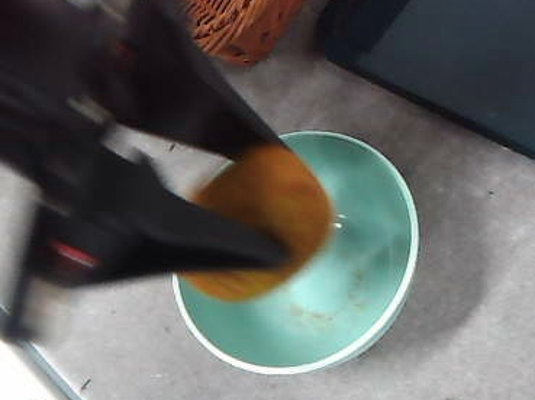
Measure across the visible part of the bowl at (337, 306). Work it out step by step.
True size ≈ 11.7 cm
Edge pixels: (233, 364), (388, 163)
Size in pixels = √((388 − 233)² + (364 − 163)²) = 254 px
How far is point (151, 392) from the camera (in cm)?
36.8
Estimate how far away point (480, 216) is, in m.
0.327
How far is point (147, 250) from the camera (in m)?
0.208
